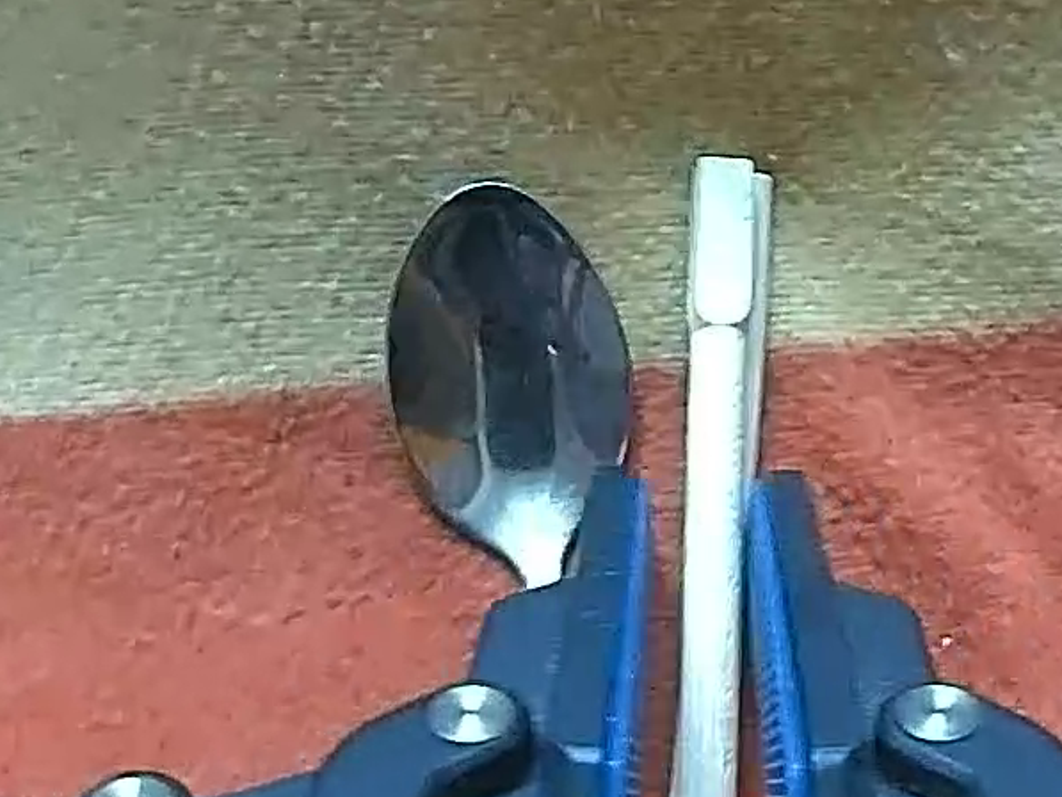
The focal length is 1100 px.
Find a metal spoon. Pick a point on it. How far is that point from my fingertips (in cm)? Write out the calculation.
Where the fingertips would meet: pixel (689, 536), depth ~ 13.1 cm
Metal spoon: pixel (511, 363), depth ~ 12.6 cm
Ahead = object depth - fingertip depth = 12.6 - 13.1 = -0.5 cm
Right of the fingertips ~ -2.1 cm
Down from the fingertips ~ -2.2 cm
Total distance = sqrt(ahead**2 + right**2 + down**2) = sqrt((-0.5)**2 + (-2.1)**2 + (-2.2)**2) = 3.1 cm
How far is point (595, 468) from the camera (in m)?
0.127
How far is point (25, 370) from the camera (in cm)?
12.5
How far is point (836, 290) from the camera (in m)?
0.139
